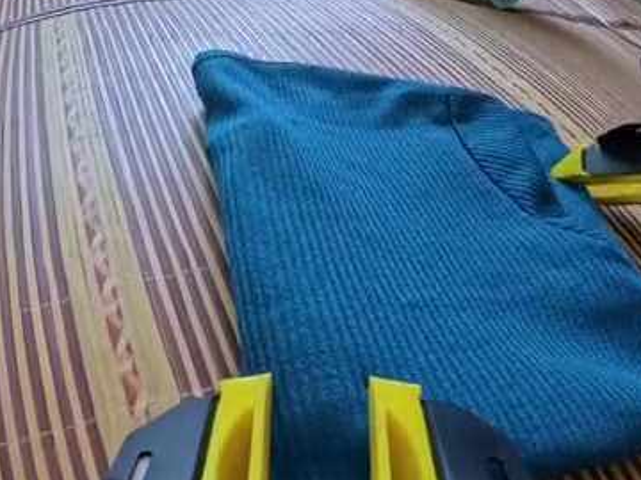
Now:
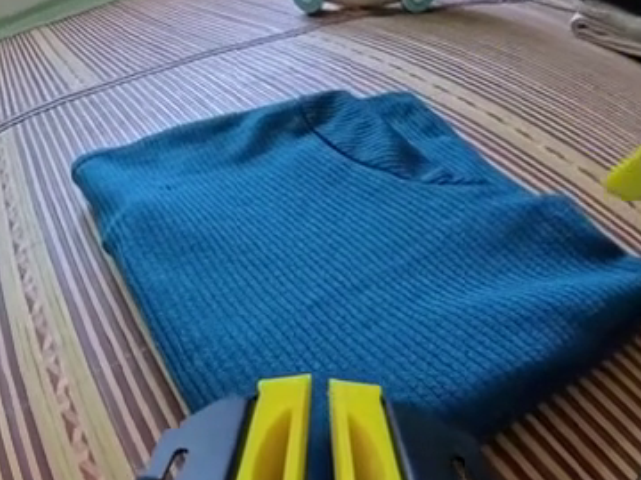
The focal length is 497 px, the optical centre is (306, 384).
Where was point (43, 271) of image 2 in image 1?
[99, 163]
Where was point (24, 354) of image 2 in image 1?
[69, 246]
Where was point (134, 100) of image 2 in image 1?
[211, 17]
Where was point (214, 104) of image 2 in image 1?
[296, 41]
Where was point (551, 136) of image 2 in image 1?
hidden
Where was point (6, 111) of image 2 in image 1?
out of view
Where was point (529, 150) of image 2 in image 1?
hidden
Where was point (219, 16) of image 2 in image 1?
out of view
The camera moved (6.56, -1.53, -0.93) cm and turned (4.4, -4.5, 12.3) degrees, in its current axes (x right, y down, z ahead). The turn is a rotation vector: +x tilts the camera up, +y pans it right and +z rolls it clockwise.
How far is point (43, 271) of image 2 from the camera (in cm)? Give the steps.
In image 1: (99, 163)
Lens distortion: too large to triangulate
Estimated depth ≈ 42.7 cm
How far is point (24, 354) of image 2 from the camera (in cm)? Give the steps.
In image 1: (69, 246)
Lens distortion: too large to triangulate
Estimated depth ≈ 37.2 cm
